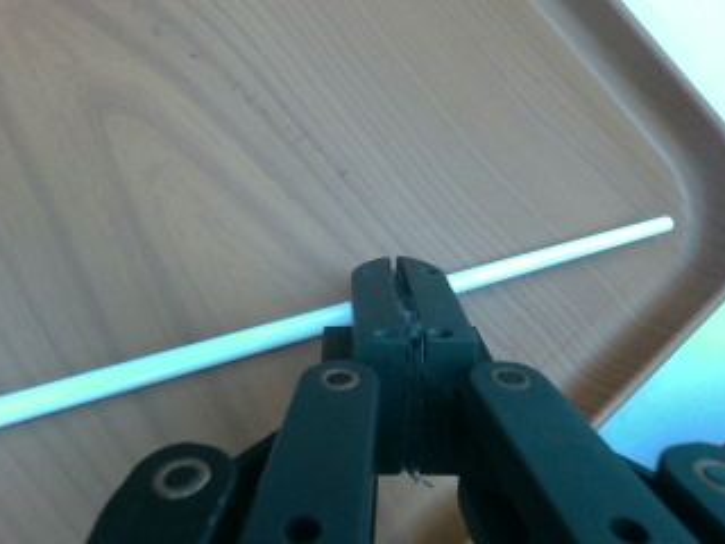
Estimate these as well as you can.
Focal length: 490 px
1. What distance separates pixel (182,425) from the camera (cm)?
11.3
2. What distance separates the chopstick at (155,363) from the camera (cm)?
11.3
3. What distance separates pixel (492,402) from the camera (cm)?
6.5
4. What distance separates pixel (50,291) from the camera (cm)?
11.3
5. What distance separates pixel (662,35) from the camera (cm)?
14.7
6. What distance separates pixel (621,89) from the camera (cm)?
13.8
